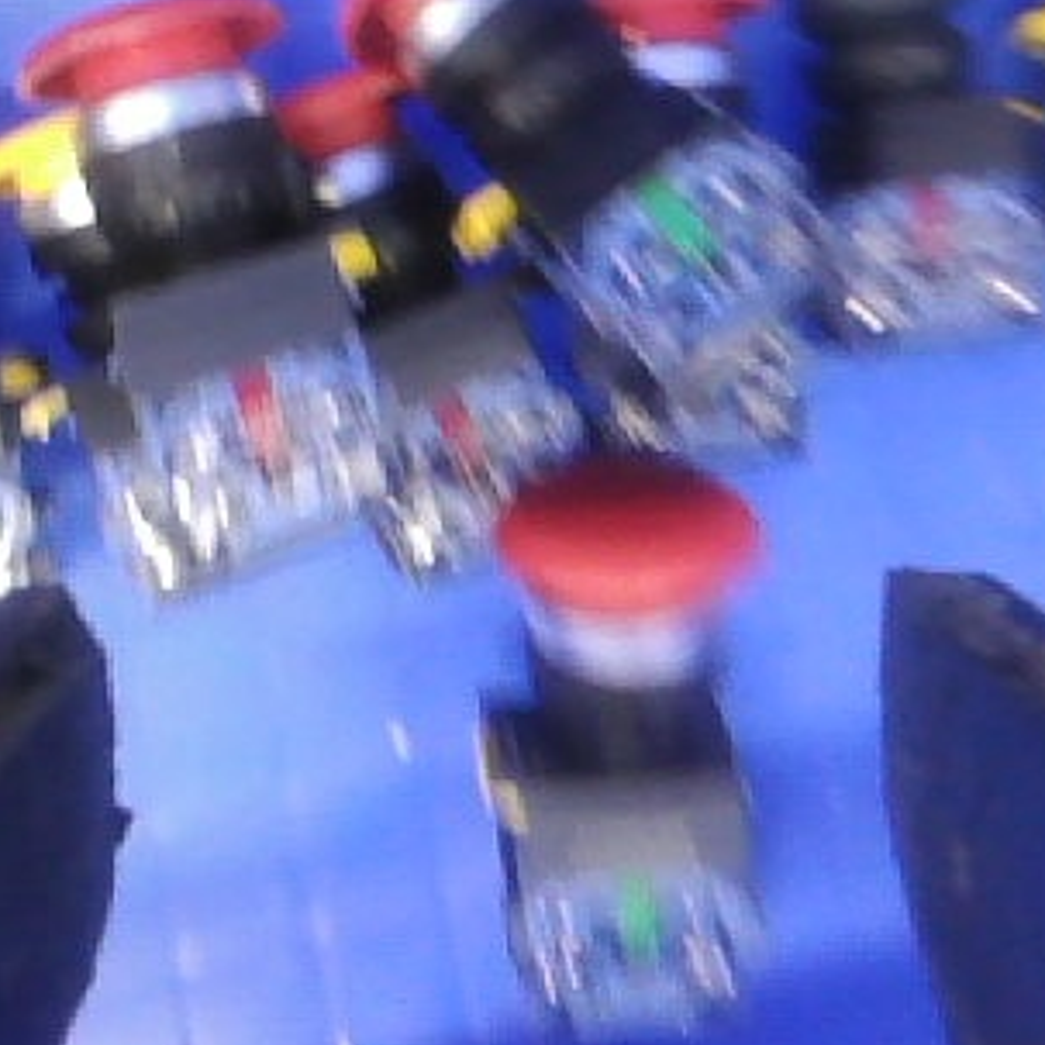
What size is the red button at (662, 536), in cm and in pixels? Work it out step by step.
True size ≈ 3.7 cm
Endpoints: (498, 536), (760, 536)
Size in pixels = 760 - 498 = 262 px
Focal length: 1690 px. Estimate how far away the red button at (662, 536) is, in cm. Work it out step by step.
Distance = focal length × true size / size in pixels = 1690 × 3.7 / 262 = 23.9 cm
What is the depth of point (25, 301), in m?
0.283
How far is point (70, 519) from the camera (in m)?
0.282
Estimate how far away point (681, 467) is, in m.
0.251
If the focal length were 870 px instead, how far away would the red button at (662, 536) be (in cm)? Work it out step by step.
Distance = focal length × true size / size in pixels = 870 × 3.7 / 262 = 12.3 cm
